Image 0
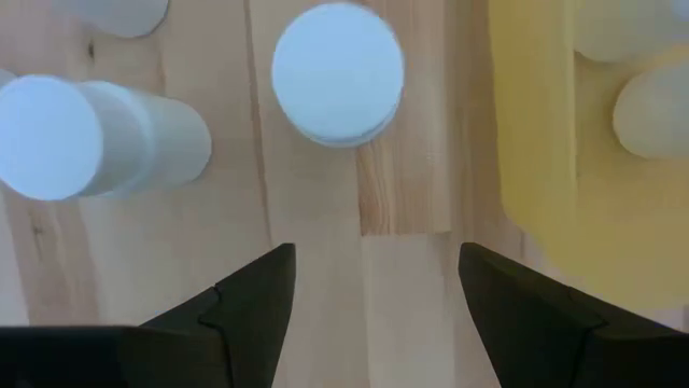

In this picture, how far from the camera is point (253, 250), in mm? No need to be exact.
173mm.

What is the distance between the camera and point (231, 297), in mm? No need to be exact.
69mm.

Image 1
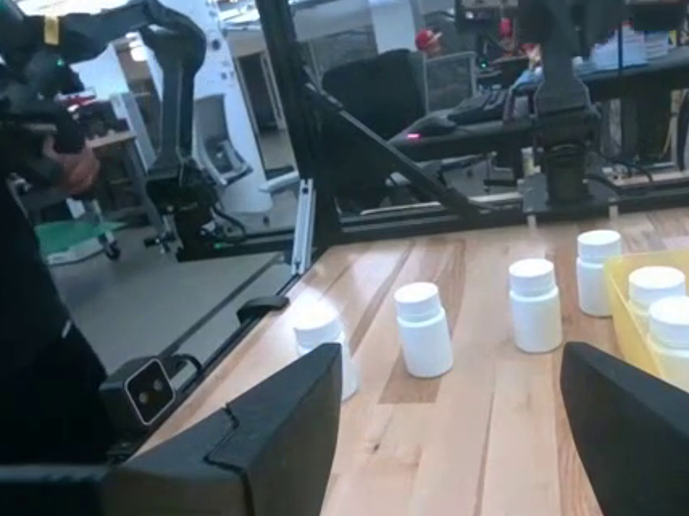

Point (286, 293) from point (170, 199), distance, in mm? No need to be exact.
315mm.

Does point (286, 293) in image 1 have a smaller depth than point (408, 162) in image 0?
No.

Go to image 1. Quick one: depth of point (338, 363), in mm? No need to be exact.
101mm.

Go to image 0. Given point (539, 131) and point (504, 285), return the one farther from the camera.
Point (539, 131).

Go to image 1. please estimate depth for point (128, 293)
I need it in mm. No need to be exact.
3265mm.

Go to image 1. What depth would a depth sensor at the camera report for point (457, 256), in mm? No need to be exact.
668mm.

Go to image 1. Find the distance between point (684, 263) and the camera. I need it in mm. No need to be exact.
374mm.

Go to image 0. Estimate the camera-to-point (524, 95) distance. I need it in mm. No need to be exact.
127mm.

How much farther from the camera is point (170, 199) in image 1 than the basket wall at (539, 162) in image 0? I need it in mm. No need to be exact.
758mm.

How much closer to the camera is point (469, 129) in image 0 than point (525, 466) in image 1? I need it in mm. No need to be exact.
144mm.

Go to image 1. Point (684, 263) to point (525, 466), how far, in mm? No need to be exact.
206mm.

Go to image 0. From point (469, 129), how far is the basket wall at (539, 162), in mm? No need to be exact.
47mm.

